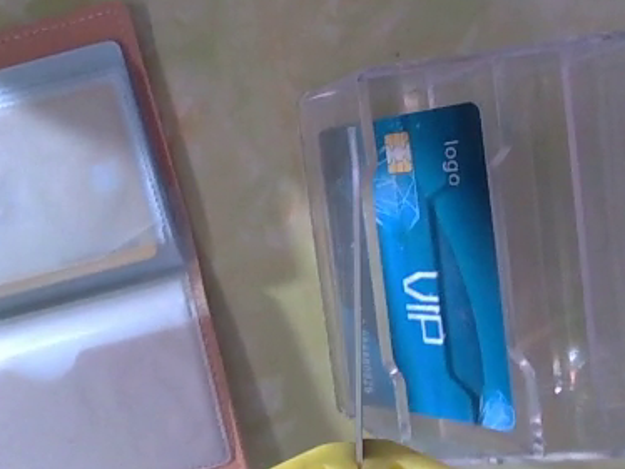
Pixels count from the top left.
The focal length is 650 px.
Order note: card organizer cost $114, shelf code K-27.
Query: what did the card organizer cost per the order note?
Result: It cost $114.
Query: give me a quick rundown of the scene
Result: A clear plastic holder with dividers sits on the right, with a blue card marked VIP in it. On the left is an open brown wallet-like item with clear sleeves, on a mottled greenish-tan surface. A yellow part with a thin upright strip shows at the bottom edge.
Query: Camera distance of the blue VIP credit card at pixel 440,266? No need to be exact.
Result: 175 mm from the camera.
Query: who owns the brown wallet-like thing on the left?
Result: Can't tell who owns it from the photo.
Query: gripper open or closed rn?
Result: Can't tell for sure, since only a yellow part and one thin strip are visible at the bottom edge.
